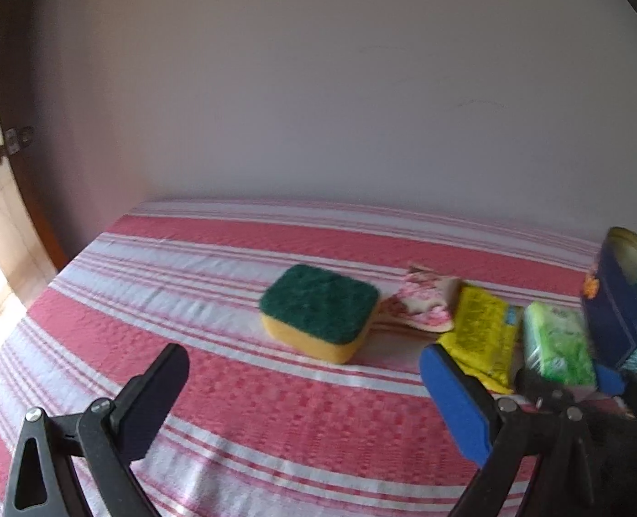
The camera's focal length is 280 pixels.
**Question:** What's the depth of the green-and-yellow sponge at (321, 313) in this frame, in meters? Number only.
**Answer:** 0.179

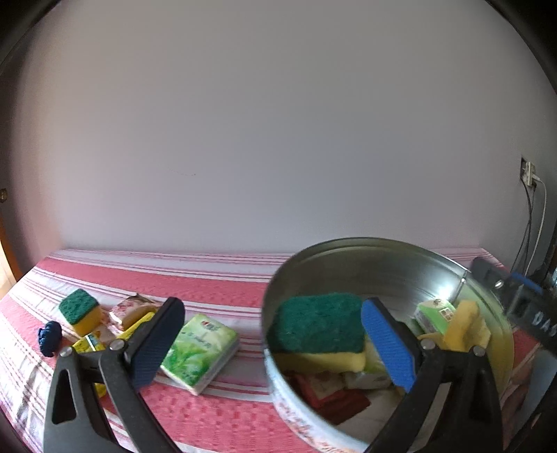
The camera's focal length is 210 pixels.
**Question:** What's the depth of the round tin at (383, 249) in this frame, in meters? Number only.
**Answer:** 0.270

